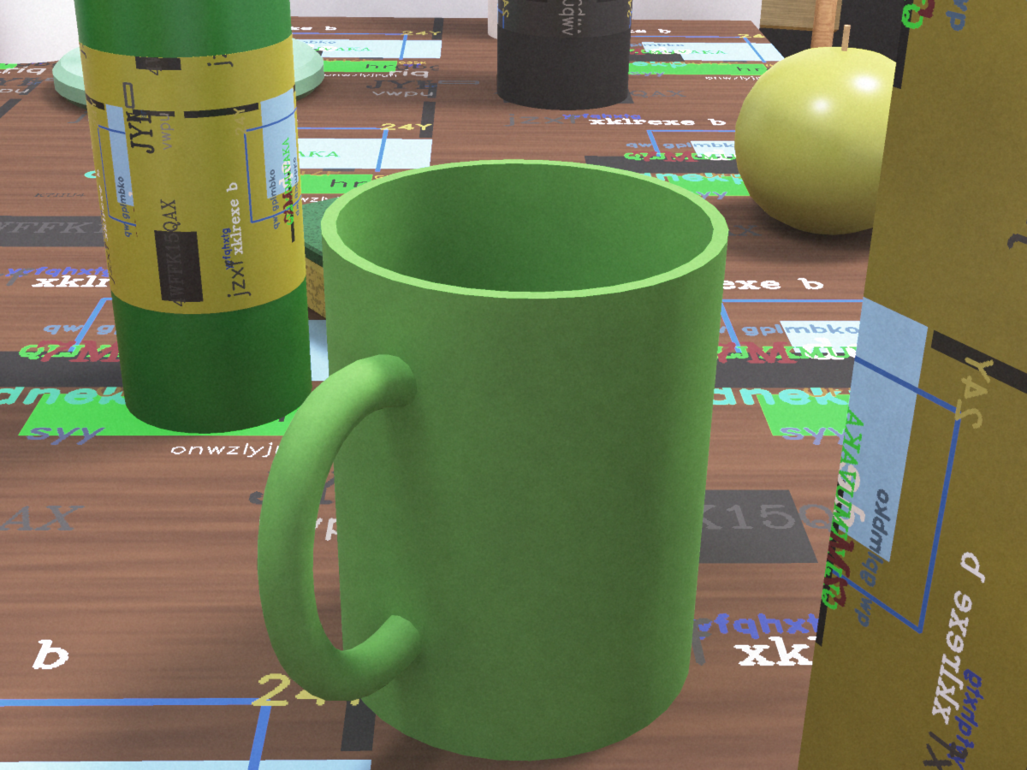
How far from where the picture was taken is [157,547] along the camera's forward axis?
361 mm

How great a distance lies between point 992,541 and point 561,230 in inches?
5.58

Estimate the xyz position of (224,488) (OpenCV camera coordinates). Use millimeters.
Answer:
(-82, 29, 389)

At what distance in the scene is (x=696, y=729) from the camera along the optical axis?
11.79 inches

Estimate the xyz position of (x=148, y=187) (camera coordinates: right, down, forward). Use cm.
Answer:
(-10.3, -5.6, 38.3)

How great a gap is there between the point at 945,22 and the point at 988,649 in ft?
0.31

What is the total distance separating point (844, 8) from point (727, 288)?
13.062 feet

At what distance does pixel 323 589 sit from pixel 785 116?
0.30 m

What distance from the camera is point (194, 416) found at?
41.5 centimetres

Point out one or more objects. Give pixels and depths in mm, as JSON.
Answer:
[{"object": "mug", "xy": [504, 454], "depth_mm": 257}]

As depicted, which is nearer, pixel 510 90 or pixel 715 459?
pixel 715 459

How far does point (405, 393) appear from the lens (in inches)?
9.98

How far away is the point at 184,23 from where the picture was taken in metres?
0.36

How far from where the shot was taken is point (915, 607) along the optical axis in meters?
0.23

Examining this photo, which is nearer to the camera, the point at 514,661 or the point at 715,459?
the point at 514,661

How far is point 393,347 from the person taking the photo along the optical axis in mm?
255

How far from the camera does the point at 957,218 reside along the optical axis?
19.9 centimetres

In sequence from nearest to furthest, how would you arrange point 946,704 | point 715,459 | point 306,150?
point 946,704 → point 715,459 → point 306,150
